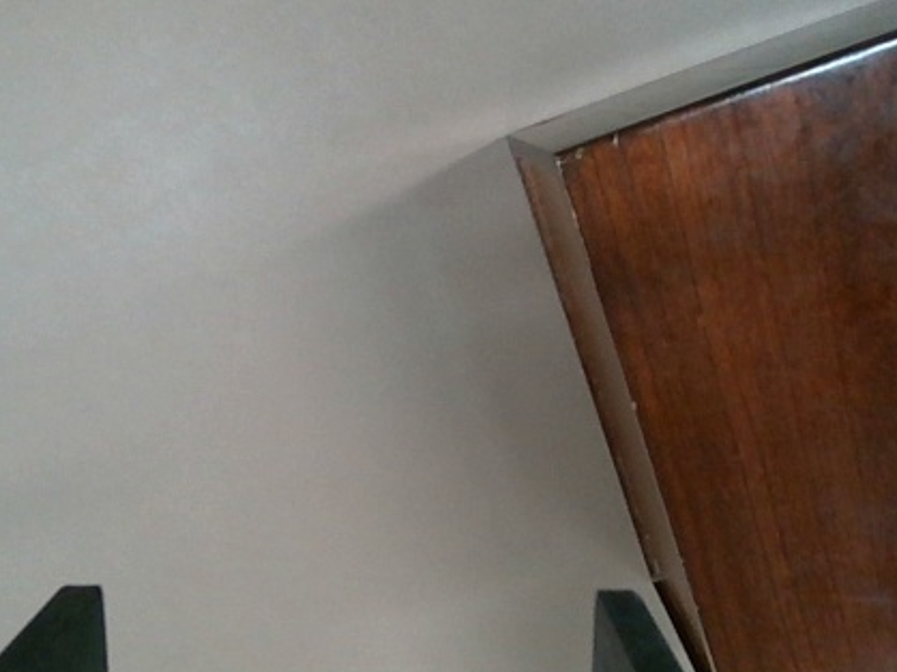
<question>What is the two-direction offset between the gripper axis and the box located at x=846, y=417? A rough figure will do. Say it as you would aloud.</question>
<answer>right: eight inches; up: zero inches</answer>
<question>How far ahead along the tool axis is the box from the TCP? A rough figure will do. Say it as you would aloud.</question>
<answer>eight inches</answer>
